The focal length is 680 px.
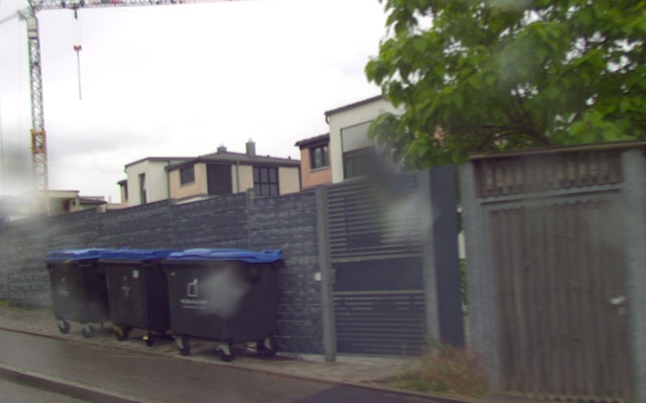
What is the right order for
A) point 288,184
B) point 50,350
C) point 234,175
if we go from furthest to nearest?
point 288,184 > point 234,175 > point 50,350

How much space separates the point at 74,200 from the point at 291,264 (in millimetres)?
70287

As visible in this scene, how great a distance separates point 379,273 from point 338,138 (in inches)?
806

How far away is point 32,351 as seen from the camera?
9.94 metres

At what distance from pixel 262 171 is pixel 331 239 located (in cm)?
3632

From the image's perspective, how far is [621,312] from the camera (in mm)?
6497

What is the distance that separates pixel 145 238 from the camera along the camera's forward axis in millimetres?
11086

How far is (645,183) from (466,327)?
2176 millimetres

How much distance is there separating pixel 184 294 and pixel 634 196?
16.5 feet

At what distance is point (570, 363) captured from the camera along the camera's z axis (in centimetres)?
666

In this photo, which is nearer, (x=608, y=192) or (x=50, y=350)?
(x=608, y=192)

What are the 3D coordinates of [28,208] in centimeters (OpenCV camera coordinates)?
(-3181, 73, 7197)

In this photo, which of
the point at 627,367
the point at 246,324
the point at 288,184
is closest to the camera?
the point at 627,367

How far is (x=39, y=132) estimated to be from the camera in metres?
62.2

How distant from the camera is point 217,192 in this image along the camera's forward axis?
4211 cm

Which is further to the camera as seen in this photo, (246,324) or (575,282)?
(246,324)

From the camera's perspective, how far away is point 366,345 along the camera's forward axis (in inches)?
316

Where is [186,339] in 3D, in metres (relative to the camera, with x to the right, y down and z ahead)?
(-1.70, 1.67, 8.34)

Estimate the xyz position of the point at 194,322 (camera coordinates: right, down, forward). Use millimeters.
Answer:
(-1555, 1416, 8098)

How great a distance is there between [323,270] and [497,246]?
2206mm

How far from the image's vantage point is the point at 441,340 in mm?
7294

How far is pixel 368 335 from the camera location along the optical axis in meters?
7.93

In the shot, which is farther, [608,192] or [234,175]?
[234,175]
